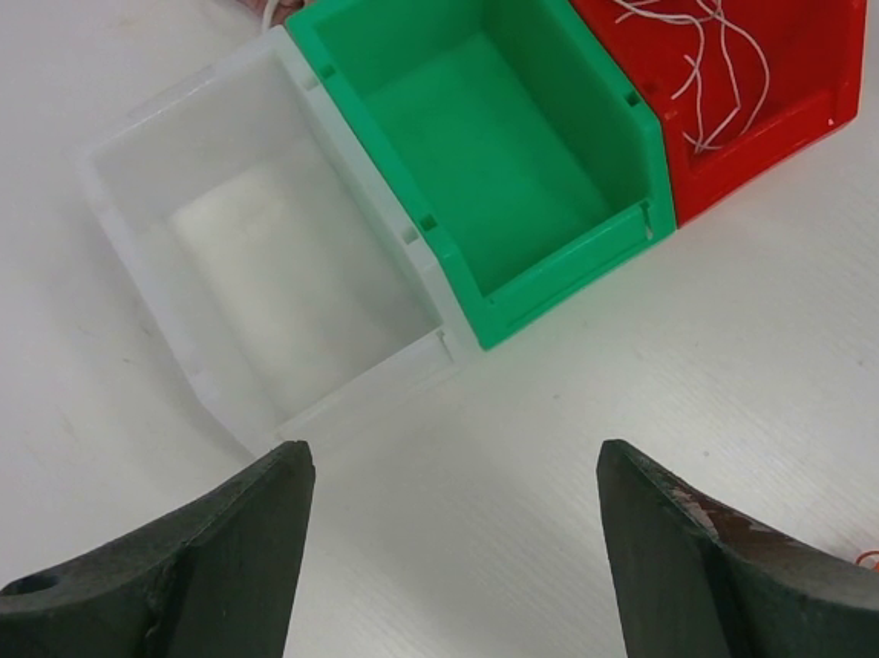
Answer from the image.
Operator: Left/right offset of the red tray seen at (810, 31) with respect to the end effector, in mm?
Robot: right 186 millimetres
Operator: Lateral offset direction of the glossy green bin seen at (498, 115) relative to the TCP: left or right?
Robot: right
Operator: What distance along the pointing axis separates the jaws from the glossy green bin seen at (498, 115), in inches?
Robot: 11.0 inches
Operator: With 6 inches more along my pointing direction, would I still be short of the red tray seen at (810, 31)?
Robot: yep
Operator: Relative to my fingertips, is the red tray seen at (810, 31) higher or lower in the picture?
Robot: higher
